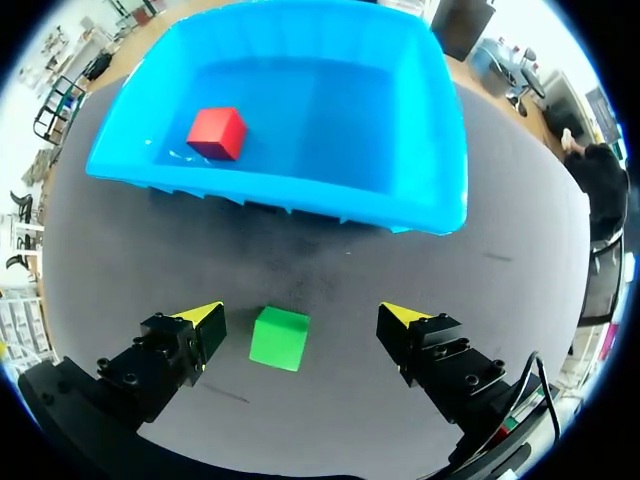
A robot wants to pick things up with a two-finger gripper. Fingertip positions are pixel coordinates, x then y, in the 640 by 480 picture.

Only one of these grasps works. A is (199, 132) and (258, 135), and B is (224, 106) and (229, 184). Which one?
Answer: A

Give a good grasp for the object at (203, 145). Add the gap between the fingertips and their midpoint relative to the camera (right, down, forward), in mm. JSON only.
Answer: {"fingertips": [[229, 171], [250, 115]], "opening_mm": 50, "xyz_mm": [-51, -68, 142]}

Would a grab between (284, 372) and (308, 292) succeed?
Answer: Yes

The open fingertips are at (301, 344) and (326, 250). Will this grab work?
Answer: No

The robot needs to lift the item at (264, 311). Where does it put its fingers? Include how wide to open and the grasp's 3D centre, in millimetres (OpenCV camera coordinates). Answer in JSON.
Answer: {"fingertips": [[246, 322], [322, 341]], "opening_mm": 53, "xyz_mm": [-17, 67, 130]}

